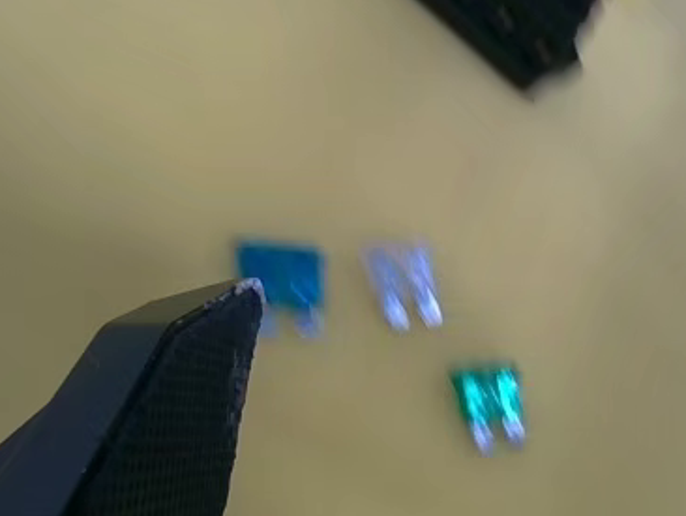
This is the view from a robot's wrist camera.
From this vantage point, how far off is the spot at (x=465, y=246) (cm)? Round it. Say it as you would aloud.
eighteen centimetres
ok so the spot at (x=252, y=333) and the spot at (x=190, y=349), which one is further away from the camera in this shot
the spot at (x=252, y=333)
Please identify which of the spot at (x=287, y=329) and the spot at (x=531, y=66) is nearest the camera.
the spot at (x=287, y=329)
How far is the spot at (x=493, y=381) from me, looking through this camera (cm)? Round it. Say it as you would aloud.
seventeen centimetres
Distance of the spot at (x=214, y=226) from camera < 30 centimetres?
yep
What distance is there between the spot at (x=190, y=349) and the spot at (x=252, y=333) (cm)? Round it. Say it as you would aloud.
two centimetres
